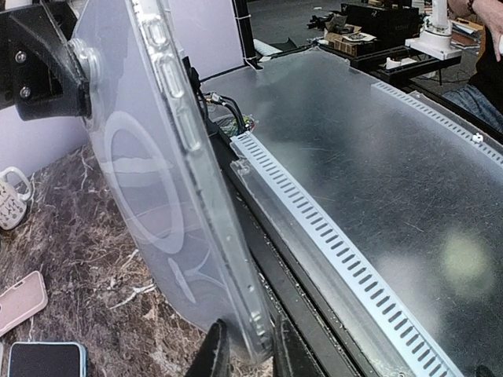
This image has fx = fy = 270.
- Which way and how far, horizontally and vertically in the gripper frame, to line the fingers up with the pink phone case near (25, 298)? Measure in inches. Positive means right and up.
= (-14, -8)
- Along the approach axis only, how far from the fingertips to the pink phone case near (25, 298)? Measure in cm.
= 14
